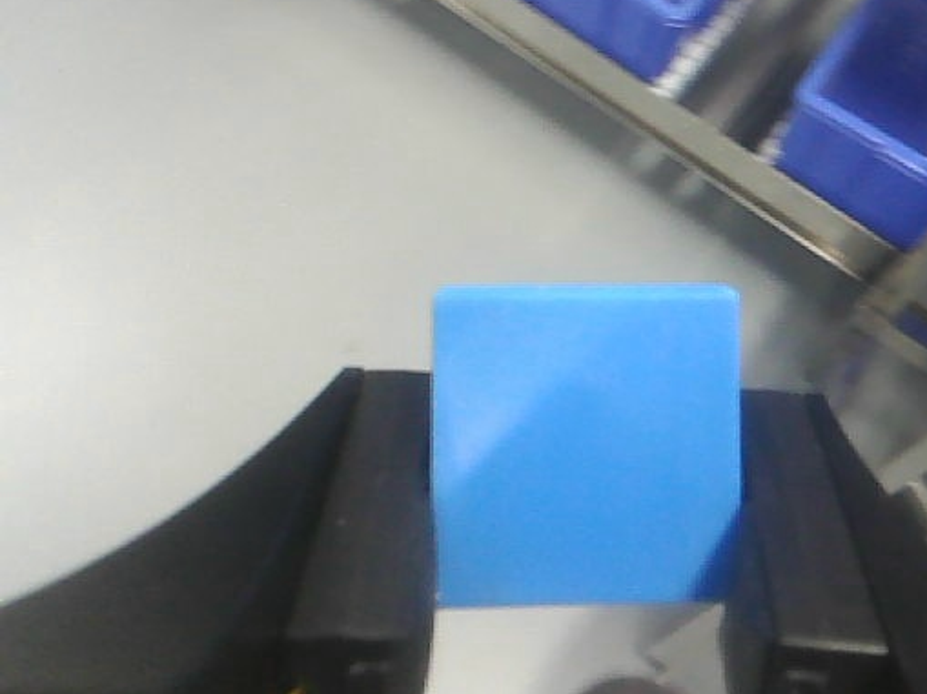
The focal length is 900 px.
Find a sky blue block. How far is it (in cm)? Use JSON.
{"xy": [589, 401], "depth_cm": 10.9}
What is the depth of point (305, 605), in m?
0.083
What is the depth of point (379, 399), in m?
0.115
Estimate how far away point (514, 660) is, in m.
1.149
